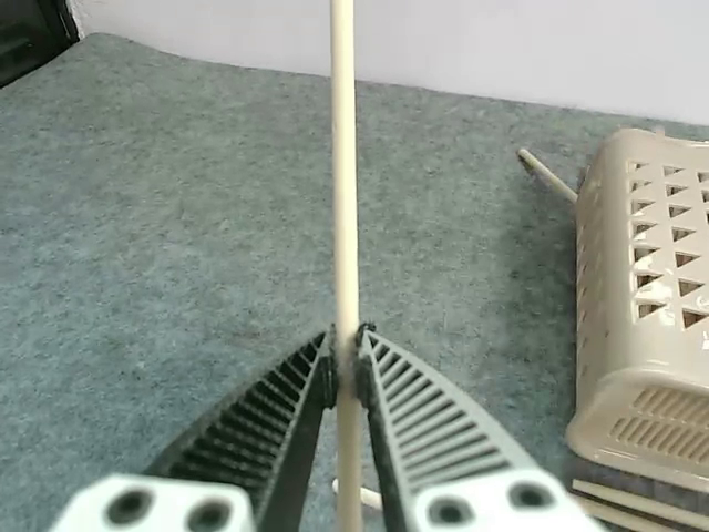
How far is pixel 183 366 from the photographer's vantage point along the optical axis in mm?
260

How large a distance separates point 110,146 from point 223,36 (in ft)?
0.578

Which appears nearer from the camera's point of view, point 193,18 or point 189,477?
point 189,477

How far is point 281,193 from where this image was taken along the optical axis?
1.177 feet

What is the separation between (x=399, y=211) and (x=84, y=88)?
339 millimetres

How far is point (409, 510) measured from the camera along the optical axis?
7.5cm

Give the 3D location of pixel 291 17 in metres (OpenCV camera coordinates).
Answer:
(-0.058, -0.230, 0.464)

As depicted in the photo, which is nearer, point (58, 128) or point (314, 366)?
point (314, 366)

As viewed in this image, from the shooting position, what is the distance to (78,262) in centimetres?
31.5

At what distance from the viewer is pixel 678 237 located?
0.752ft

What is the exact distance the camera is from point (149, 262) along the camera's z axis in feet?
1.030

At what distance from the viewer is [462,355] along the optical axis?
0.858 feet

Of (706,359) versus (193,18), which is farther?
(193,18)

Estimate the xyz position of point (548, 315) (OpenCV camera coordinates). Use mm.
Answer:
(108, 27, 279)

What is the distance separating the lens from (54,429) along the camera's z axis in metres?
0.237

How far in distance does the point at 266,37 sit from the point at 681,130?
1.237 feet

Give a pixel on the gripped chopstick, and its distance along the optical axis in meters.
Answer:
(345, 165), 0.132 meters

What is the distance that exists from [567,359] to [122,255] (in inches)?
10.61
